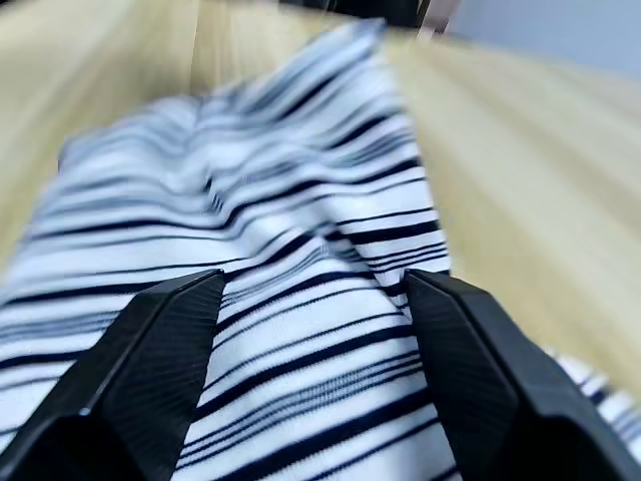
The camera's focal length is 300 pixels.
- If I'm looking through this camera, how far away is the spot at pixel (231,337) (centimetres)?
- 9.4 cm
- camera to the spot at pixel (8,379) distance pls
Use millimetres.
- 78 mm
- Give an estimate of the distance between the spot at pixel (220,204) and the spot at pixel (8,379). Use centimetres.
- 8.6 cm
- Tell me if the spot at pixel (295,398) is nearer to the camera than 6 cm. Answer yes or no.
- No
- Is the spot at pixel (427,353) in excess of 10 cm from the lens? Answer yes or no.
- No
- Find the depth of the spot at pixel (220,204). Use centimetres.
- 13.2 cm
